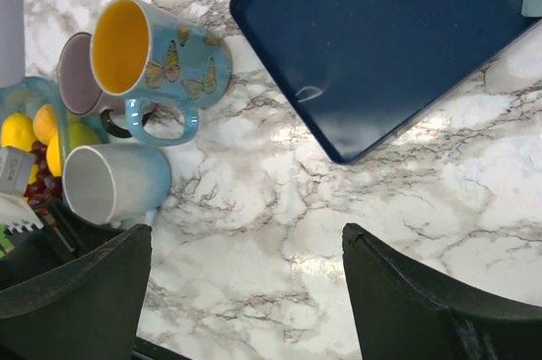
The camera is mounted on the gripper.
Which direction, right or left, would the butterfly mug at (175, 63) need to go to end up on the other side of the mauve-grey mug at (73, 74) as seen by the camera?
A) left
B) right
A) left
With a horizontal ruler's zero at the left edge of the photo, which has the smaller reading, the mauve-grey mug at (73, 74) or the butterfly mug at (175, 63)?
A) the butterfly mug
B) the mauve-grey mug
B) the mauve-grey mug
